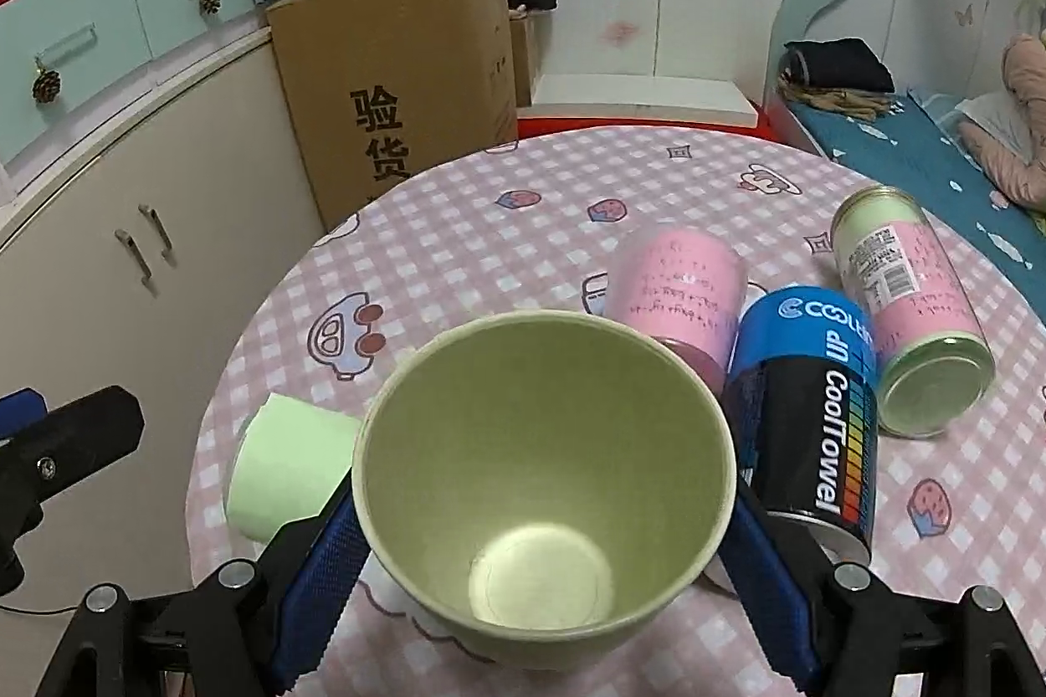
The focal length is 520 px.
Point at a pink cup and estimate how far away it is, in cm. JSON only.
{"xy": [676, 283], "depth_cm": 21.1}
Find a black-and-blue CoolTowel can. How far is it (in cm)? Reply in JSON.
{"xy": [802, 377], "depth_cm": 16.3}
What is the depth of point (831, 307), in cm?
18.4
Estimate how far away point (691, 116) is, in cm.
129.1
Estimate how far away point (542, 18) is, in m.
1.408
